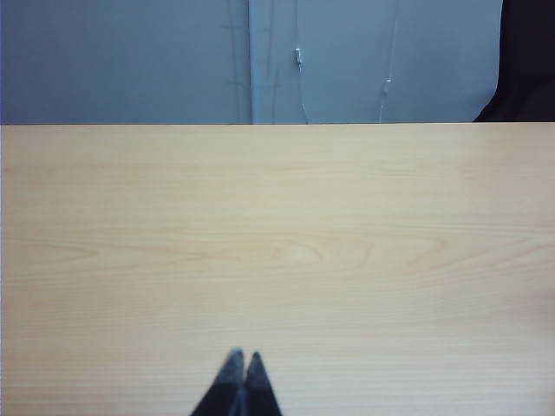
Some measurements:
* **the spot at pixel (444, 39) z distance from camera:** 184.4 centimetres.
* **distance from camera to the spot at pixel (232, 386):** 8.3 centimetres.
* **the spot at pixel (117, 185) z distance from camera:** 51.0 centimetres.
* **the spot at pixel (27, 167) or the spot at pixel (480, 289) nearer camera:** The spot at pixel (480, 289).
